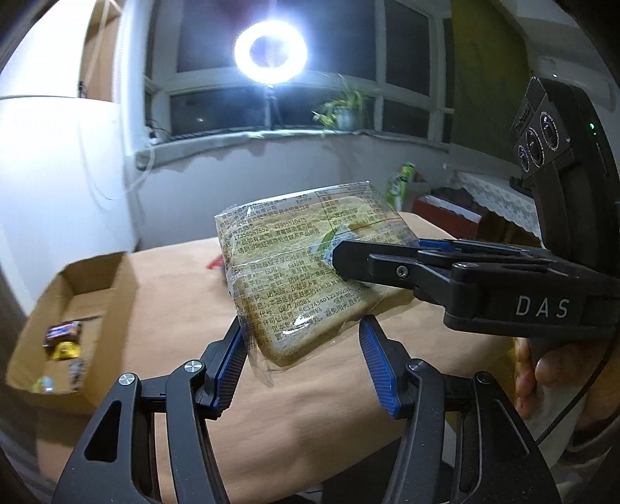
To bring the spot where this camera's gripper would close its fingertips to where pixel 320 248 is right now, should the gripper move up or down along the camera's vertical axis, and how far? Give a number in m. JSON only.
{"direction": "up", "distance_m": 0.040}

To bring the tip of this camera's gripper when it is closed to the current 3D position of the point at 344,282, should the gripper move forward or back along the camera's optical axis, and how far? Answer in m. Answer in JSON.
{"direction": "back", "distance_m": 0.019}

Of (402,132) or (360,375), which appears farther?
(402,132)

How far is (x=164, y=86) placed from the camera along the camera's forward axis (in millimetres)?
990

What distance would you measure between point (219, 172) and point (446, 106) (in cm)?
222.9

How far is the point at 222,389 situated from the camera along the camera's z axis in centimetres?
6.8

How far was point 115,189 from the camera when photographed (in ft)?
1.79

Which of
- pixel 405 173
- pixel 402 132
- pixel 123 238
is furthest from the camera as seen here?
pixel 402 132

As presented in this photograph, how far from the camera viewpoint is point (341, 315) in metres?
0.10

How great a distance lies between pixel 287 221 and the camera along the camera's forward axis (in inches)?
4.95

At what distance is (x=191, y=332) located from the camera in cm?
26.0

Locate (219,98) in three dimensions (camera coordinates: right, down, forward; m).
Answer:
(-0.556, -1.033, 1.216)

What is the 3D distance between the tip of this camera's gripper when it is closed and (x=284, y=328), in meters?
0.04

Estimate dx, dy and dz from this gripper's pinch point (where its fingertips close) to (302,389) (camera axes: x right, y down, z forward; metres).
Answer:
(-0.003, 0.092, 0.076)

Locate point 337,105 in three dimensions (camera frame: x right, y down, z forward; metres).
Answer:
(0.124, -0.597, 0.789)

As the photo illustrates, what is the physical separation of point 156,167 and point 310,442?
0.88 metres

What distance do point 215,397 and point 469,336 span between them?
1.033 feet

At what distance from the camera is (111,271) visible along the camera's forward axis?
0.30 m

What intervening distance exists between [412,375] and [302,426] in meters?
0.16

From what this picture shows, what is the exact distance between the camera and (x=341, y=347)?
0.827ft

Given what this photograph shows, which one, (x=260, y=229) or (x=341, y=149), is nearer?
(x=260, y=229)

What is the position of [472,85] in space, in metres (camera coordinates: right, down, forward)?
(0.931, -0.969, 0.816)

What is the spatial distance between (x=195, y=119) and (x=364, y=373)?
1635 millimetres

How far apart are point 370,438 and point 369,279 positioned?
163 millimetres

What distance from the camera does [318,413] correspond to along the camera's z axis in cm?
18.4

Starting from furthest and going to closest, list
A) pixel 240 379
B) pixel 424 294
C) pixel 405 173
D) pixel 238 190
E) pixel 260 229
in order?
pixel 405 173 → pixel 238 190 → pixel 240 379 → pixel 260 229 → pixel 424 294

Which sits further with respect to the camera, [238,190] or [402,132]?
[402,132]
